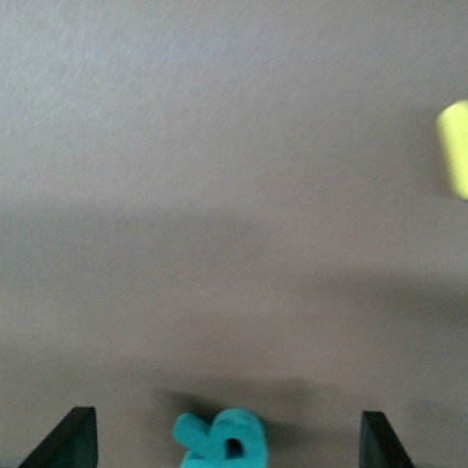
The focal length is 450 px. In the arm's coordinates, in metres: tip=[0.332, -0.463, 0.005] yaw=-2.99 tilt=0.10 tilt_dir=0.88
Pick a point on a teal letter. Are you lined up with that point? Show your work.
Teal letter: at (222, 444)
Where the gripper would land: (231, 424)
Offset right in the picture ≈ -0.004 m
Offset up in the picture ≈ -0.008 m
Picture right, in the arm's axes = (cos(yaw), sin(yaw)) = (cos(-2.99), sin(-2.99)) = (-0.989, -0.151)
Picture up, in the arm's axes = (-sin(yaw), cos(yaw)) = (0.151, -0.989)
Move = offset right × picture right + offset up × picture up = -0.004 × (-0.989, -0.151) + (-0.008) × (0.151, -0.989) = (0.003, 0.009) m
New position = tip + move = (0.332, -0.463) + (0.003, 0.009) = (0.335, -0.454) m
Length of the move = √(0.003² + 0.009²) = 0.009 m
Lined up (within 0.02 m)? 0.009 < 0.02, so yes
